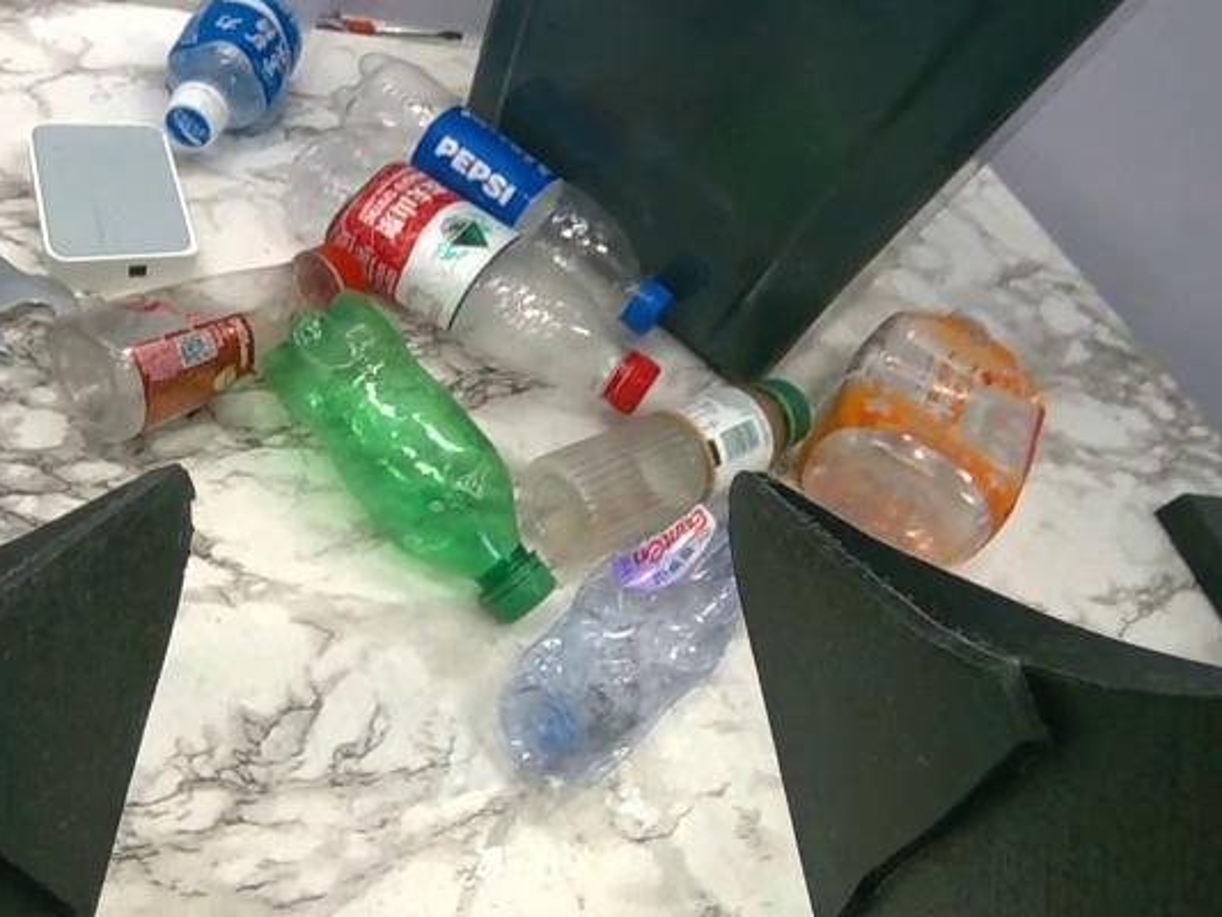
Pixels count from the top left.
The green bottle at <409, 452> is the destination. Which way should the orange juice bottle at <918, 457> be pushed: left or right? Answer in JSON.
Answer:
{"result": "left"}
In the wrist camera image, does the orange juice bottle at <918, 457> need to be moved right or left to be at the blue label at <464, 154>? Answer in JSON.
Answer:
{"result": "left"}
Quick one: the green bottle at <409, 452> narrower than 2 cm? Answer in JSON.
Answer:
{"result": false}
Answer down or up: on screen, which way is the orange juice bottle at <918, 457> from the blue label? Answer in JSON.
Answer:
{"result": "down"}
